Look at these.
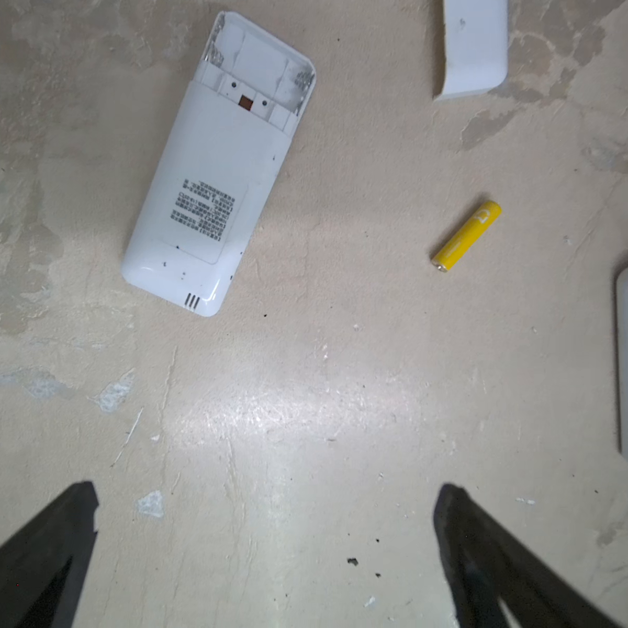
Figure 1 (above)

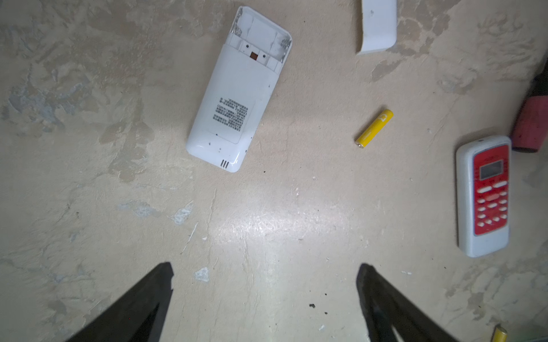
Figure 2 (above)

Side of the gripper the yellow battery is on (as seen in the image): right
